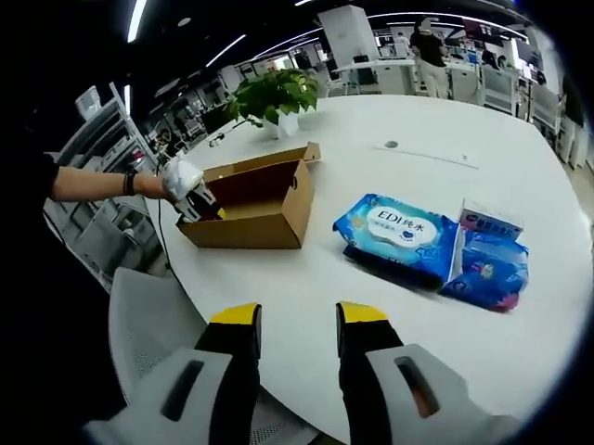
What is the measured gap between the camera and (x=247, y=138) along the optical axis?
3.123 ft

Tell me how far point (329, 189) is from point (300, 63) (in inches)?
231.09

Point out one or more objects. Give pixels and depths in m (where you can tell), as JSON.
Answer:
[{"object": "small carton", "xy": [489, 221]}, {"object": "white round table", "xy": [306, 278], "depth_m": 0.299}, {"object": "potted plant", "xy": [275, 97], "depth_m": 0.606}]

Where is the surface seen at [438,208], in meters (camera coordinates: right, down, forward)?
(0.256, -0.019, 0.290)

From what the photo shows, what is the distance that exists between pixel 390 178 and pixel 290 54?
6146 mm

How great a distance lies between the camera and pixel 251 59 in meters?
4.293

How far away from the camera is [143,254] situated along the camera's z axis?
1.388m

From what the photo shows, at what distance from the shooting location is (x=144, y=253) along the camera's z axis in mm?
1407

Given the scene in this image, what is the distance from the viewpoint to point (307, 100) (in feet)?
2.029

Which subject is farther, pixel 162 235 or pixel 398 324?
pixel 162 235

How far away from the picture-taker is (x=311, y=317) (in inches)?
9.94

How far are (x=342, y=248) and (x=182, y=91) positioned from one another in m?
6.297

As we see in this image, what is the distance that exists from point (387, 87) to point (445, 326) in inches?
126.54

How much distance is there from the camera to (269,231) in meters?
0.325

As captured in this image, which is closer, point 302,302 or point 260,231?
point 302,302

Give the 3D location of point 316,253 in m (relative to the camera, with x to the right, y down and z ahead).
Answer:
(0.032, 0.059, 0.326)

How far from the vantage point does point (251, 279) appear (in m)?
0.335

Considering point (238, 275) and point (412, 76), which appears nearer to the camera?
point (238, 275)
